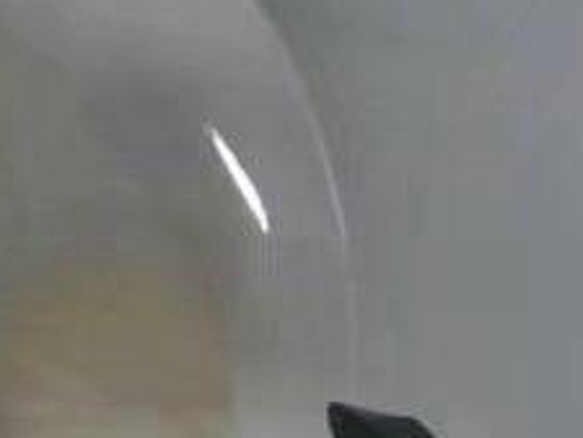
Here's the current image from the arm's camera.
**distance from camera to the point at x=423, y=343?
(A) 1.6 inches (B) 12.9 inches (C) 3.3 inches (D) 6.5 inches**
(B)

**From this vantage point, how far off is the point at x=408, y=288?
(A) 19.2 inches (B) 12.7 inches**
(B)

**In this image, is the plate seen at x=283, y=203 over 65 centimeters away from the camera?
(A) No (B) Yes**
(A)

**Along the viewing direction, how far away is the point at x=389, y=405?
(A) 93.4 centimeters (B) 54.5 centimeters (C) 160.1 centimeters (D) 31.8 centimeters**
(D)

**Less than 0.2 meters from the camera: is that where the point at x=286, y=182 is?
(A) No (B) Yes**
(A)

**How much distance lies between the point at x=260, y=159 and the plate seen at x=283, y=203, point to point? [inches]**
0.7 inches

